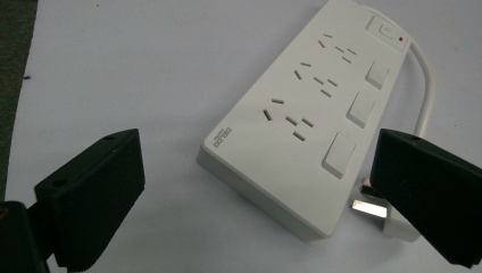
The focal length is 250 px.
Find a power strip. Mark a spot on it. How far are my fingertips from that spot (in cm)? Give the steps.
Where the fingertips would meet: pixel (263, 141), depth ≈ 11.2 cm
Power strip: pixel (283, 149), depth ≈ 14.6 cm
Forward = object depth - fingertip depth = 14.6 - 11.2 = 3.4 cm
Right of the fingertips ≈ 1.5 cm
Down from the fingertips ≈ 0.6 cm
Total distance = sqrt(forward^2 + right^2 + down^2) = sqrt(3.4^2 + 1.5^2 + 0.6^2) = 3.8 cm
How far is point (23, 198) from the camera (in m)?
0.13
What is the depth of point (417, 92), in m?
0.23
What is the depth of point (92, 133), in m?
0.15
